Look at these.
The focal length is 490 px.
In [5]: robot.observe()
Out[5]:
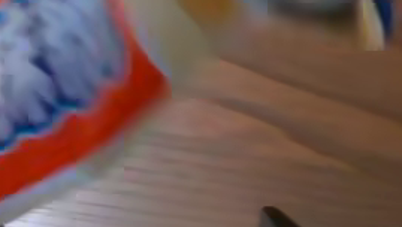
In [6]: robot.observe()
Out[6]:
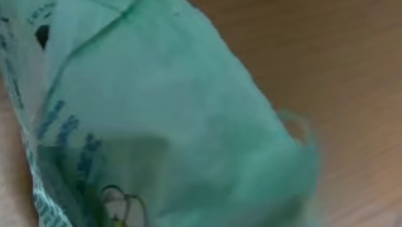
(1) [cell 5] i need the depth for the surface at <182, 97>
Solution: 0.162 m or so.
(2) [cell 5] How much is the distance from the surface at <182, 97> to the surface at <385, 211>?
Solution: Looks like 0.102 m.
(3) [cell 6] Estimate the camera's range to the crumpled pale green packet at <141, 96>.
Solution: 0.080 m.
